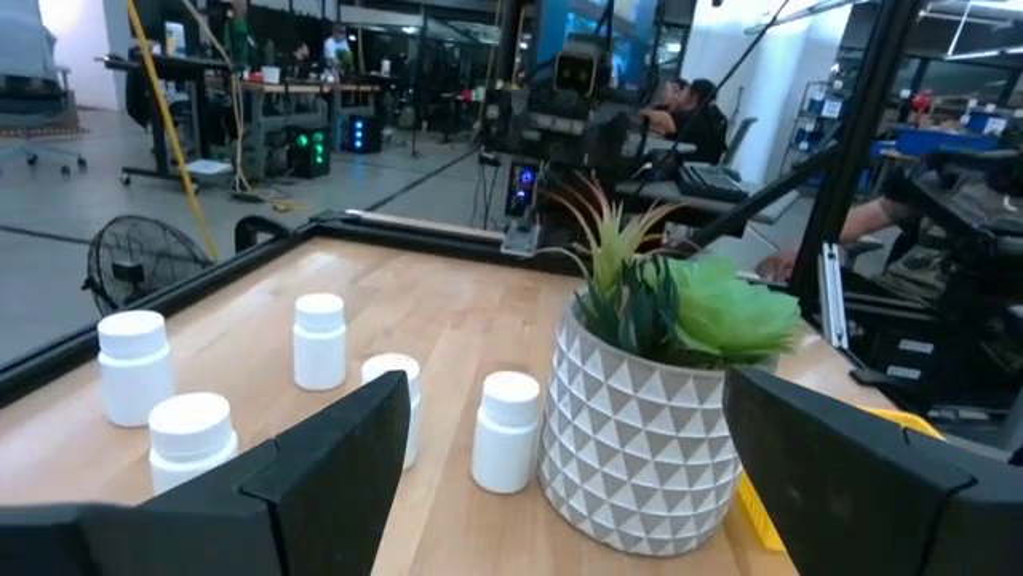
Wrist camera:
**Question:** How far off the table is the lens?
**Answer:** 25.1cm.

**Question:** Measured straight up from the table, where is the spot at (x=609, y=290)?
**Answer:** 14.7cm.

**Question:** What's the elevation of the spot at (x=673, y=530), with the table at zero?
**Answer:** 2.7cm.

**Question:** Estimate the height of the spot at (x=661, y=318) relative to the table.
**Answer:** 14.8cm.

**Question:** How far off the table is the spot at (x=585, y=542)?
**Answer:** 0.0cm.

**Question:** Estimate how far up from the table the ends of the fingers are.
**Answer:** 19.3cm.

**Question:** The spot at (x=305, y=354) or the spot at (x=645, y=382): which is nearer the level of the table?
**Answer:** The spot at (x=305, y=354).

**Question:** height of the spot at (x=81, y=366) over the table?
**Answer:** 0.0cm.

